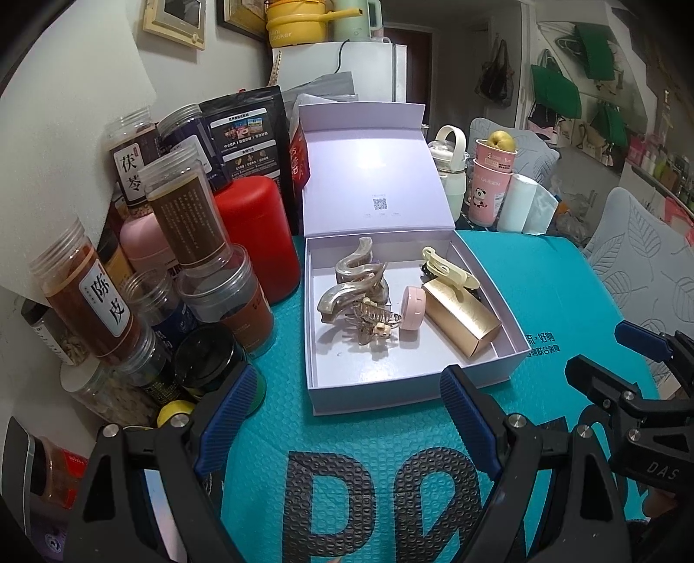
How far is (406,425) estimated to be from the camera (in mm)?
228

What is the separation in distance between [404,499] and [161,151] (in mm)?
436

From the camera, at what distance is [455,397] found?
95 millimetres

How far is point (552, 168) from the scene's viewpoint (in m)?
0.455

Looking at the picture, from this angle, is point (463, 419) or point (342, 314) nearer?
point (463, 419)

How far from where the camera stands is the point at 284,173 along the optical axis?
378 mm

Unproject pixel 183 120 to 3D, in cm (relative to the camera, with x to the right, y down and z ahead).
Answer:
(-18.3, -19.5, 21.1)

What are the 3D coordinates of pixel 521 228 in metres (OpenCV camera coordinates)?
(0.372, -0.137, 0.461)

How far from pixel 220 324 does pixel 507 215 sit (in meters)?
0.538

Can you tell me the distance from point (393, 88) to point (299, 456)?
44.36 inches

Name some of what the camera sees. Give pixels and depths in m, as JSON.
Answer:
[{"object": "lilac gift box", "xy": [507, 320], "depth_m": 0.256}, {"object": "black pouch", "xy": [247, 139], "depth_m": 0.312}, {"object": "round pink compact", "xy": [412, 308], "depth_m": 0.273}, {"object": "cream hair clip", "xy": [447, 269], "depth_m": 0.301}, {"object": "gold rectangular case", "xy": [462, 320], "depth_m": 0.266}, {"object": "red canister", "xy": [256, 234], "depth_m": 0.273}]

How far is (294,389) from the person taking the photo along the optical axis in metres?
0.259

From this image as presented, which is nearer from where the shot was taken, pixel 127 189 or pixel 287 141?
pixel 127 189

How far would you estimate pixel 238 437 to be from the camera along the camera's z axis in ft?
0.720

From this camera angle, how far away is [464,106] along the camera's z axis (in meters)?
2.135

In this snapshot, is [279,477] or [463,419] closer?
[463,419]

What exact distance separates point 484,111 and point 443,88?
1.111 meters

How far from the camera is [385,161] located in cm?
39.0
